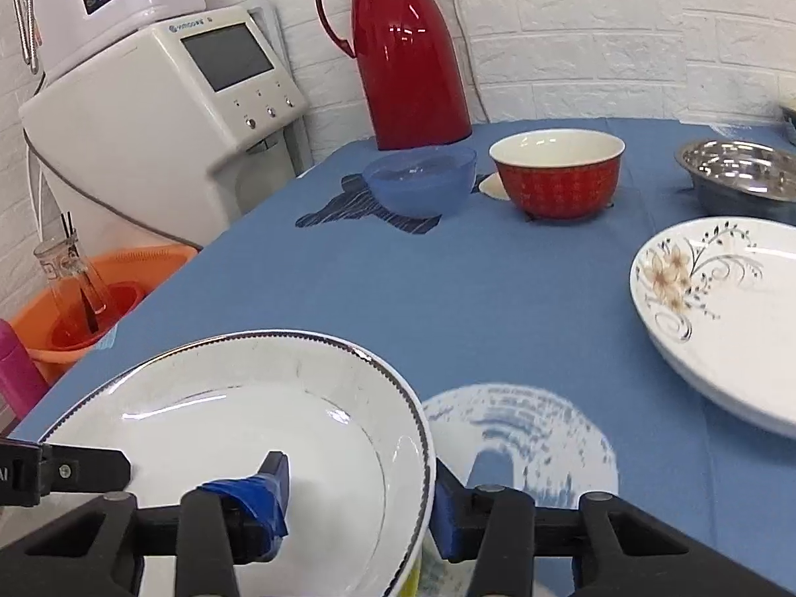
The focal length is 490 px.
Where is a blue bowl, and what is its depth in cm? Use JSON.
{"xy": [430, 180], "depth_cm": 36.6}
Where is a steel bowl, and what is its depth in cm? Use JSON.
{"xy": [738, 177], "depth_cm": 29.7}
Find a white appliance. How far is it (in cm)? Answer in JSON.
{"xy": [165, 129], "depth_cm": 59.6}
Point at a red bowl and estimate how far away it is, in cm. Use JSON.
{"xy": [555, 171], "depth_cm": 30.0}
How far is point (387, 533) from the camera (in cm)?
12.6
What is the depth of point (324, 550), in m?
0.137
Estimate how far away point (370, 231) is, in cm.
41.1
